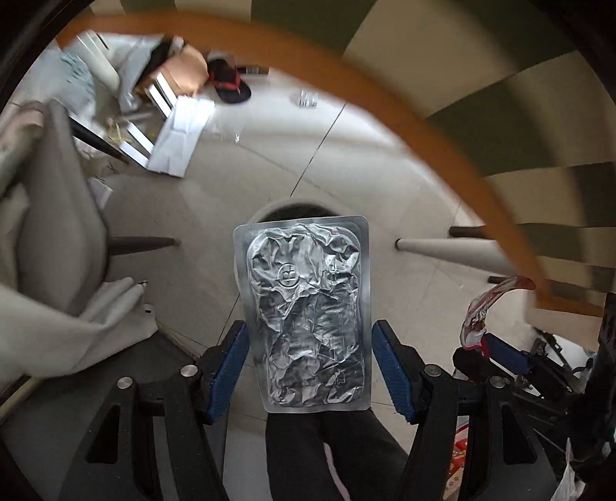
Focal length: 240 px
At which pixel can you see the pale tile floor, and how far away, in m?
(270, 147), 0.61 meters
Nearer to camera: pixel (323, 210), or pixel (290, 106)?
pixel (323, 210)
